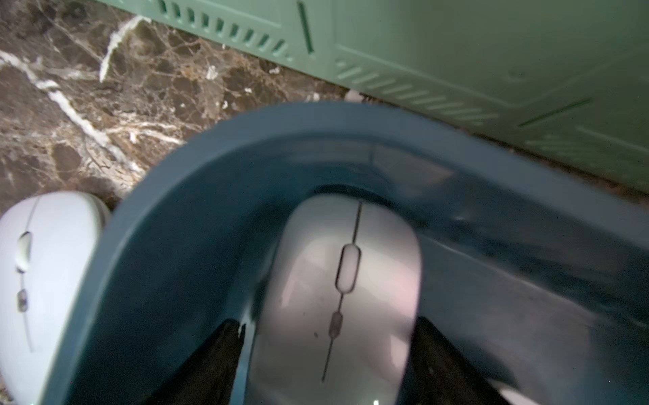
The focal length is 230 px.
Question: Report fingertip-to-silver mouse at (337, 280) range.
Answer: ~3.0 cm

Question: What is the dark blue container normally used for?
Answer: It is normally used for holding or storing things.

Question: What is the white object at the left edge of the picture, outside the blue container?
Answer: It is a computer mouse.

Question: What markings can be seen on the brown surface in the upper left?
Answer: The brown surface has white, marble-like veins running across it.

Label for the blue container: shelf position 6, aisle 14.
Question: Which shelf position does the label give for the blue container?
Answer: The label gives shelf position 6.

